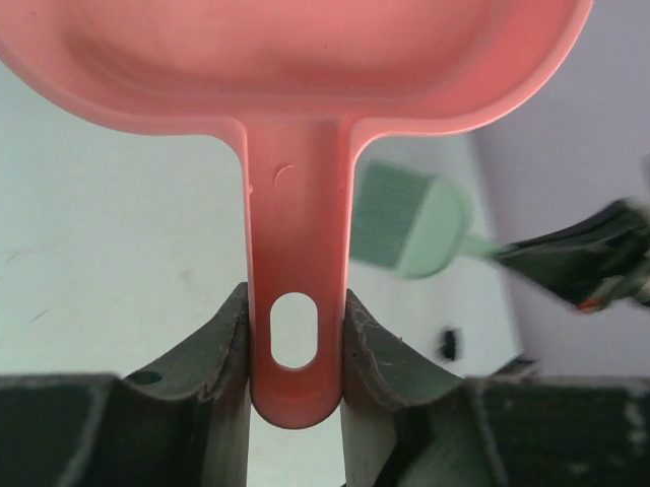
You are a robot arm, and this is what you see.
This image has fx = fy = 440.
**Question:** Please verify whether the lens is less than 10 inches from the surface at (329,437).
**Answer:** no

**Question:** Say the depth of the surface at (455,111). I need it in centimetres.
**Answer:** roughly 10.7 centimetres

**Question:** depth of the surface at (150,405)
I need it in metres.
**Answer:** roughly 0.042 metres

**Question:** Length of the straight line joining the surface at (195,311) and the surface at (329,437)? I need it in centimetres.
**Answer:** roughly 21.6 centimetres

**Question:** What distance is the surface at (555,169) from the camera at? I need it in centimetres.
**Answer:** roughly 76.6 centimetres

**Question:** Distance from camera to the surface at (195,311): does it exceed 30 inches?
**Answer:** no

